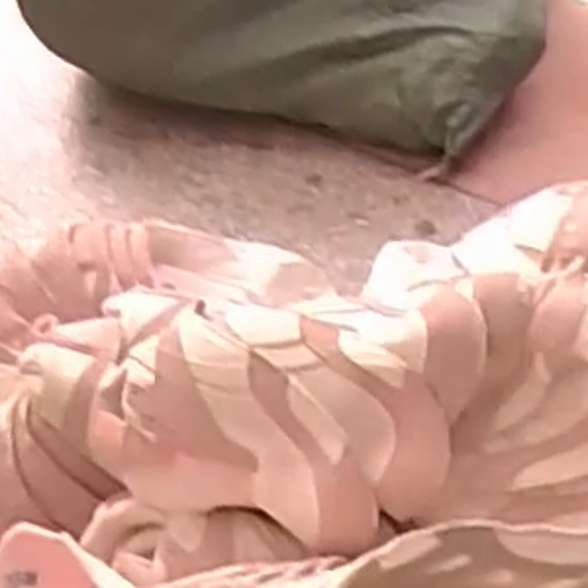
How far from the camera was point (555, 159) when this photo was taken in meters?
1.385

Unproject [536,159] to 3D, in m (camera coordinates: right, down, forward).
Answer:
(0.285, -0.157, 1.370)

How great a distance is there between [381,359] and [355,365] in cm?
1.7

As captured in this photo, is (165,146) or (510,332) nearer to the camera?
(510,332)

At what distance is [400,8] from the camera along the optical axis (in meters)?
1.352

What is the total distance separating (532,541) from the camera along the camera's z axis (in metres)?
0.609

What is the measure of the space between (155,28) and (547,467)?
0.809 m

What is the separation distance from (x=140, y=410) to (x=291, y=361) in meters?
0.106

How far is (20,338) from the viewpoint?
102.0 centimetres

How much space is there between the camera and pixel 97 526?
841 millimetres

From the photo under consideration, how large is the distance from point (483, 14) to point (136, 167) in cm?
43.8

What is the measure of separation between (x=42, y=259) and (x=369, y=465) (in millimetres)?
440

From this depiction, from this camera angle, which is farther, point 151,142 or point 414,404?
point 151,142

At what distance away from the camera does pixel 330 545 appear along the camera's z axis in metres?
0.762

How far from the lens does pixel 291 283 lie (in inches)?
45.44

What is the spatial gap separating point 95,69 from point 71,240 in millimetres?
424

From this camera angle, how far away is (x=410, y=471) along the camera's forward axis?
2.486 feet

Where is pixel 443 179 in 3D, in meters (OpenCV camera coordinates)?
(0.175, -0.133, 1.357)

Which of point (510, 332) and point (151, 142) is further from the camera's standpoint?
point (151, 142)

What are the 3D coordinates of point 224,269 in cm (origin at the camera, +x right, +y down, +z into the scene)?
(-6.9, -2.4, 117.9)

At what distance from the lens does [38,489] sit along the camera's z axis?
92.4 centimetres
